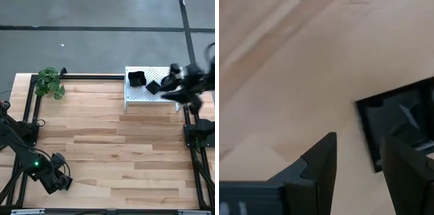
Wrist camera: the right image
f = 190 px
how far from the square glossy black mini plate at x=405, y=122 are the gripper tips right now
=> 7.3 centimeters.
